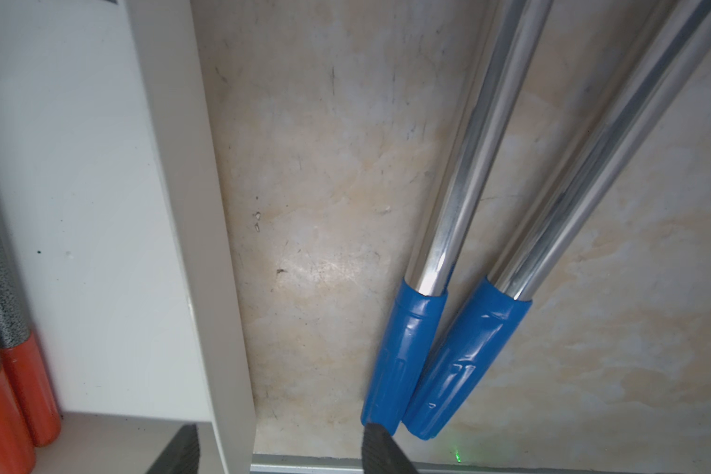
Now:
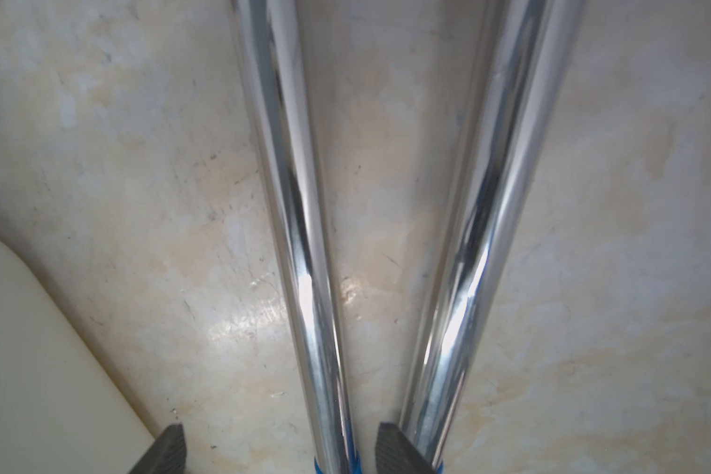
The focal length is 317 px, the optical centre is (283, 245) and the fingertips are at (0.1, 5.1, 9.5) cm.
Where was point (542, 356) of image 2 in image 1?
[650, 210]
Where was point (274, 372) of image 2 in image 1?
[388, 181]
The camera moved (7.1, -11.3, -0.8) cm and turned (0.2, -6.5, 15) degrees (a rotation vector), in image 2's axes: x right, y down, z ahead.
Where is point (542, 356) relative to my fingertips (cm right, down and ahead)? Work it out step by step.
Same point in image 1: (650, 210)
Lens distortion: small
With the camera's turn undone = (650, 210) rotated by (-0.2, 6.5, -15) degrees = (720, 92)
Parallax in y = 92 − 356 = -264 px
Pixels from centre = 92 − 245 = -153 px
Depth = (focal length × move down − pixels from centre × move ahead) ÷ parallax = (317 × (-11.3) − (-153) × (-0.8)) ÷ (-264) = (-3582.1 − 122.4) ÷ (-264) = -3704.5 ÷ (-264) = 14.0 cm
Right of the camera ≈ 11.5 cm
Down from the camera ≈ 4.5 cm
From the fingertips = (right, down, depth) − fingertips = (11.5, 4.5, 14.0) − (0.1, 5.1, 9.5) = (11.4, -0.6, 4.5) cm
If I closed now, would that point be between the fingertips? no
